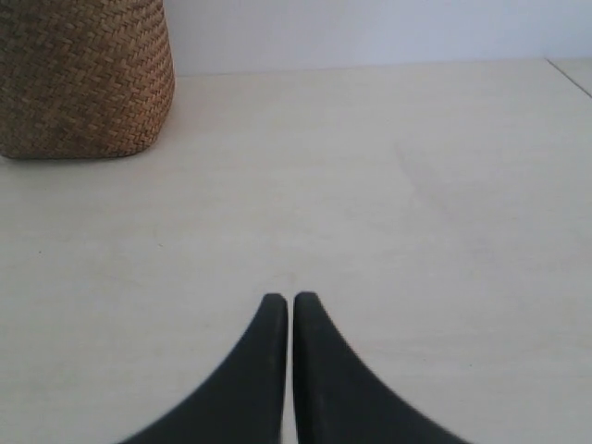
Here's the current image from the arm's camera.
**Is the wicker basket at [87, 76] leftwards compared to the claw?**
yep

**After a 13 cm push forward along its pointing axis, is the end effector still shy of the wicker basket?**
yep

**For alignment with the wicker basket, how much vertical motion in the tool frame does the gripper need?**
up: 3.5 cm

